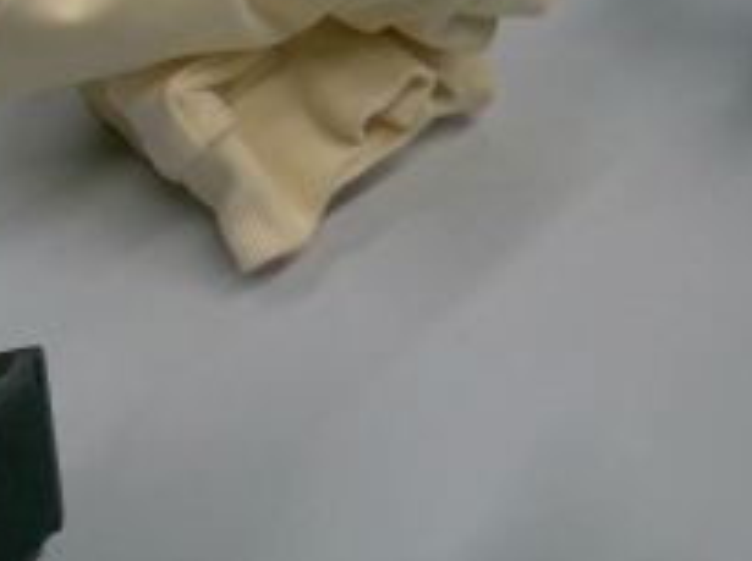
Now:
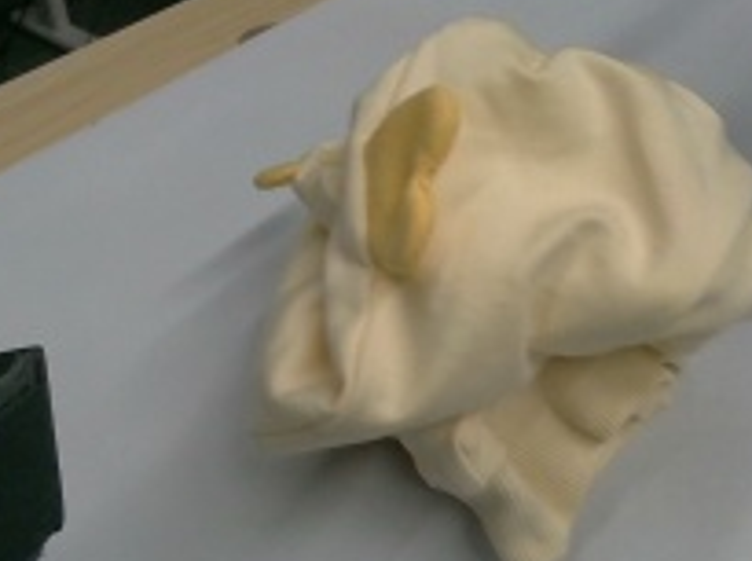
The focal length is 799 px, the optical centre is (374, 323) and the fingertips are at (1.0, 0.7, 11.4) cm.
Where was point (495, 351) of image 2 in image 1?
out of view
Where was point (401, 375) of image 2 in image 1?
out of view
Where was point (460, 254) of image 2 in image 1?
out of view
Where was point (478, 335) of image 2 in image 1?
out of view
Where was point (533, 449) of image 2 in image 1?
[278, 145]
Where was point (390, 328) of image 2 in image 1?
out of view
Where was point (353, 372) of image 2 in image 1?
out of view
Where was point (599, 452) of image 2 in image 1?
[352, 154]
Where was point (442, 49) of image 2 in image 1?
out of view
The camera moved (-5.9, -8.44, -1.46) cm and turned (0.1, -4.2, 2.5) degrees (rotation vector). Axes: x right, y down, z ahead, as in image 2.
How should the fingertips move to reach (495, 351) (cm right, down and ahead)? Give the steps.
In image 1: out of view, so can't triangulate
Estimated depth: about 19.2 cm
Right of the camera = (x - centre x) * depth / focal length = (495 - 374) * 19.2 / 799 = 2.9 cm
Down from the camera = (y - centre y) * depth / focal length = (351 - 323) * 19.2 / 799 = 0.7 cm
From the fingertips = (right, down, depth) - fingertips = (2.9, 0.7, 19.2) - (1.0, 0.7, 11.4) = (1.9, 0.0, 7.8) cm
Between the fingers? no
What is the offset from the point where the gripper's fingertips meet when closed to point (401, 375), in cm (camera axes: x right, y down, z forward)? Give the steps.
In image 1: out of view, so can't triangulate
Estimated depth: about 19.1 cm
Right of the camera = (x - centre x) * depth / focal length = (401 - 374) * 19.1 / 799 = 0.6 cm
Down from the camera = (y - centre y) * depth / focal length = (375 - 323) * 19.1 / 799 = 1.2 cm
From the fingertips = (right, down, depth) - fingertips = (0.6, 1.2, 19.1) - (1.0, 0.7, 11.4) = (-0.4, 0.5, 7.7) cm
Between the fingers? no
